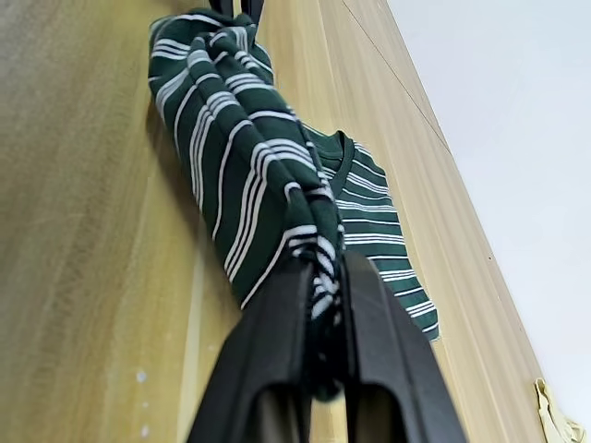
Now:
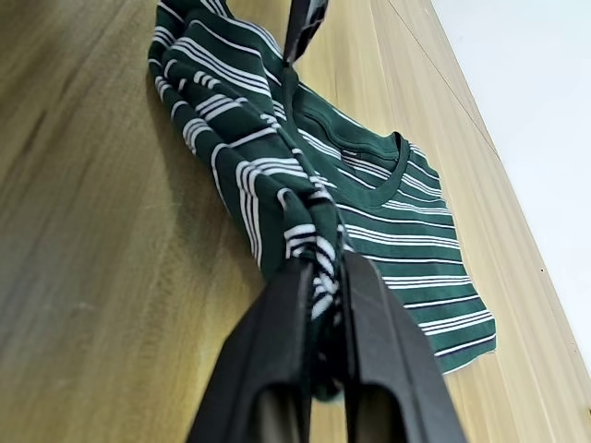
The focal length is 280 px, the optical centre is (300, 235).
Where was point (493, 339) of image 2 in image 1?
[435, 328]
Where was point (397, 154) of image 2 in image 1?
[341, 153]
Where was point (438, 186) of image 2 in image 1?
[384, 184]
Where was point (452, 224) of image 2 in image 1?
[397, 221]
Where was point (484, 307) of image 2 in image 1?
[427, 299]
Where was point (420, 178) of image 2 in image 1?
[366, 176]
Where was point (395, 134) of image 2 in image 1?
[339, 133]
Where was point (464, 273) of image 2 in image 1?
[409, 267]
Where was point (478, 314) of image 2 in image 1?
[421, 305]
